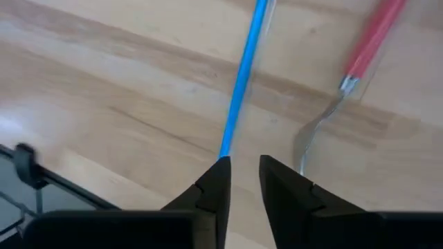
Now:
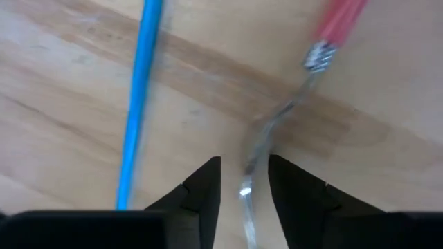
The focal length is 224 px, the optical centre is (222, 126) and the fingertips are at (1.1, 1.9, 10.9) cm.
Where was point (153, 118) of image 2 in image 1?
[242, 126]
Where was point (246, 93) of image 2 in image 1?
[311, 106]
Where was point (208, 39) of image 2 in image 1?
[285, 72]
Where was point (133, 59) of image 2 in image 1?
[233, 87]
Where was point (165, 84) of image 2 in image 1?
[252, 104]
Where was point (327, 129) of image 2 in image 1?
[371, 127]
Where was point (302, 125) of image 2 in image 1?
[352, 125]
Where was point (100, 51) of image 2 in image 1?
[208, 85]
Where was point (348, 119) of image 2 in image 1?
[386, 119]
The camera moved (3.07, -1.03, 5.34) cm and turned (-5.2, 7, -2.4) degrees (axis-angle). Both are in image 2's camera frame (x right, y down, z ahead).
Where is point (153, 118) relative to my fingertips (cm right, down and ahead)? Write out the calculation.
Same point in image 1: (242, 126)
Lens distortion: small
With the camera's turn undone = (242, 126) rotated by (5.2, -7, 2.4) degrees = (215, 106)
Shift in x = 215 - 153 = 62 px
Pixels from centre = 215 - 222 = -7 px
Depth = (focal length · move right - pixels from centre · move ahead) / shift = (224 · 3.07 - (-7) · 5.34) / 62 = (687.68 - (-37.38)) / 62 = 725.06 / 62 = 11.7 cm
Right of the camera = (x - centre x) · depth / focal length = (153 - 222) · 11.7 / 224 = -3.6 cm
Down from the camera = (y - centre y) · depth / focal length = (118 - 126) · 11.7 / 224 = -0.4 cm
Offset = (right, down, depth) - fingertips = (-3.6, -0.4, 11.7) - (1.1, 1.9, 10.9) = (-4.7, -2.3, 0.8) cm
Between the fingers? no
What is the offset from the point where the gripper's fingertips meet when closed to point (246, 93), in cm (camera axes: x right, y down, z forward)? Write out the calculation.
Same point in image 1: (311, 106)
Lens distortion: small
With the camera's turn undone = (311, 106) rotated by (5.2, -7, 2.4) degrees = (283, 90)
Shift in x = 283 - 246 = 37 px
Pixels from centre = 283 - 222 = 61 px
Depth = (focal length · move right - pixels from centre · move ahead) / shift = (224 · 3.07 - 61 · 5.34) / 37 = (687.68 - 325.74) / 37 = 361.94 / 37 = 9.8 cm
Right of the camera = (x - centre x) · depth / focal length = (246 - 222) · 9.8 / 224 = 1.1 cm
Down from the camera = (y - centre y) · depth / focal length = (93 - 126) · 9.8 / 224 = -1.4 cm
Offset = (right, down, depth) - fingertips = (1.1, -1.4, 9.8) - (1.1, 1.9, 10.9) = (0.0, -3.3, -1.1) cm
Between the fingers? no
